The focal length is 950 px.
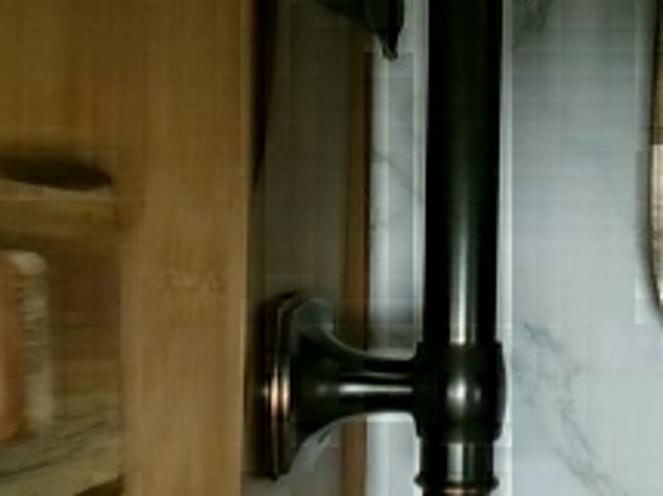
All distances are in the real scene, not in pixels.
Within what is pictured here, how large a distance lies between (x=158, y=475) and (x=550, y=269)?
0.17 meters

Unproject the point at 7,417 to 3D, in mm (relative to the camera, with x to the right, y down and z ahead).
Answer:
(-65, 35, 204)

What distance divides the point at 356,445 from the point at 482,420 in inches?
3.72

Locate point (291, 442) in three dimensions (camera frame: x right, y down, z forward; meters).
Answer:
(-0.011, 0.053, 0.265)

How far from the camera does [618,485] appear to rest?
1.104 ft

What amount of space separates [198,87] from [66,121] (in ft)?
0.12

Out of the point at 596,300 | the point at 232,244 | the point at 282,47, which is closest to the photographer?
the point at 232,244

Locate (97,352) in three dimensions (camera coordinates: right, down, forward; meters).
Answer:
(-0.056, 0.025, 0.236)

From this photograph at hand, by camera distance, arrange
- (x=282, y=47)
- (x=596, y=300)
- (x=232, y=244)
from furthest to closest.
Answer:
(x=596, y=300) → (x=282, y=47) → (x=232, y=244)

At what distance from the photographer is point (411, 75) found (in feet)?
1.18

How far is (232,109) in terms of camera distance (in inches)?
9.43

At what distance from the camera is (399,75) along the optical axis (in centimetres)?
36.0

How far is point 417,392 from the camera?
0.27 m

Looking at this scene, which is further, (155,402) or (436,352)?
(436,352)

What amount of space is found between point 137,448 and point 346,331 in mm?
110

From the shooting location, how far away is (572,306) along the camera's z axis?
34.1cm

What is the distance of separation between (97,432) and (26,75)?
93 mm

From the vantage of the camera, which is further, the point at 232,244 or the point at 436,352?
the point at 436,352

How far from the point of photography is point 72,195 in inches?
9.04

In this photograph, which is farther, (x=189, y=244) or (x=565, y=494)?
(x=565, y=494)

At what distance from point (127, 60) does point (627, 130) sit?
181 millimetres

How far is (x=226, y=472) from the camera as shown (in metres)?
0.24

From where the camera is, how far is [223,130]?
24.0cm
